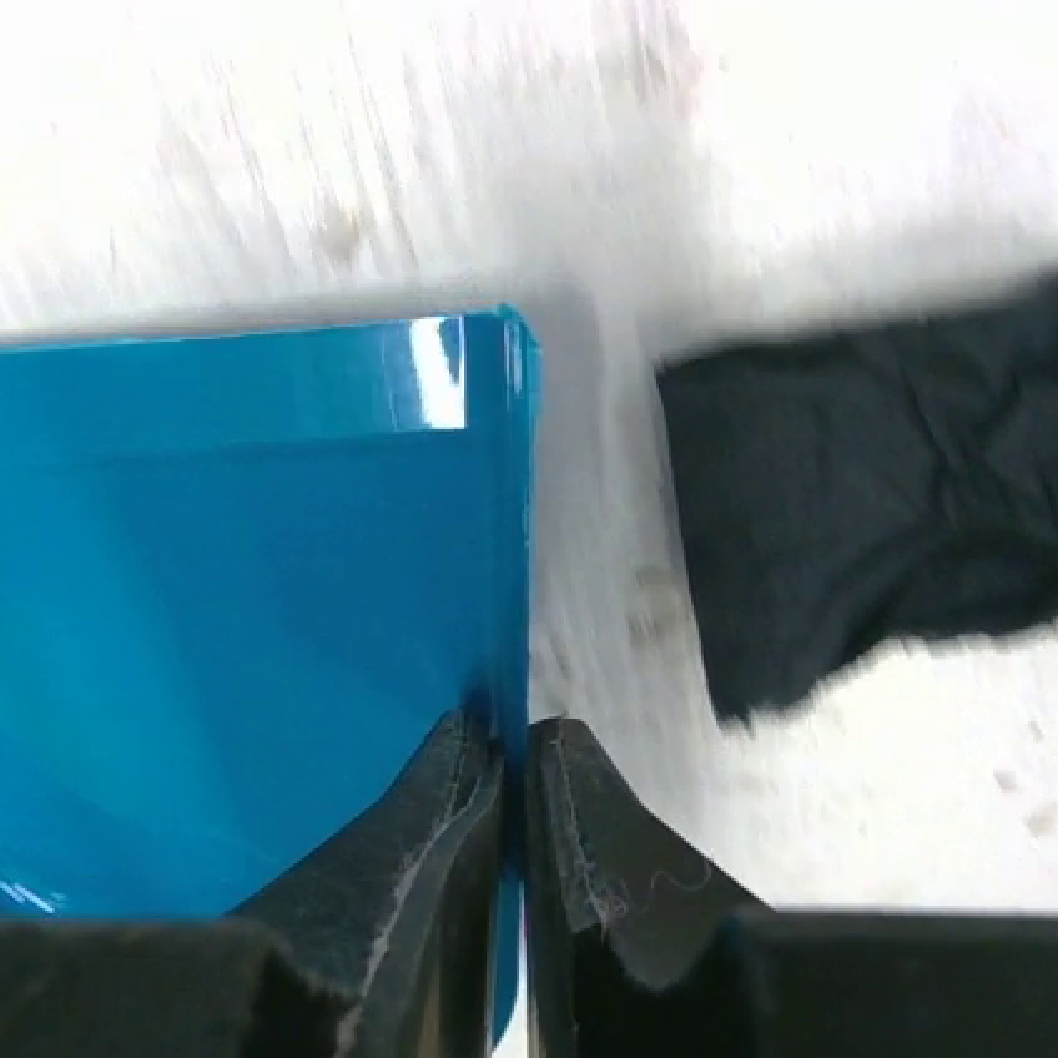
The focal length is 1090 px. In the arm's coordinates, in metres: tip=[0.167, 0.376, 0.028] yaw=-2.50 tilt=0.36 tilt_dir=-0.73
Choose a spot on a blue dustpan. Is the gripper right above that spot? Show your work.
Blue dustpan: pixel (101, 585)
Where the gripper would land: (509, 730)
Offset right in the image ≈ -0.059 m
Offset up in the image ≈ 0.014 m
Image right, in the arm's axes = (cos(yaw), sin(yaw)) = (cos(-2.50), sin(-2.50)) = (-0.801, -0.598)
Image up, in the arm's axes = (-sin(yaw), cos(yaw)) = (0.598, -0.801)
Move = offset right × image right + offset up × image up = -0.059 × (-0.801, -0.598) + 0.014 × (0.598, -0.801) = (0.056, 0.024) m
Target = tip + move = (0.167, 0.376) + (0.056, 0.024) = (0.223, 0.400) m
Length of the move = √(0.056² + 0.024²) = 0.061 m
Lined up (within 0.02 m)? 0.061 ≥ 0.02, so no
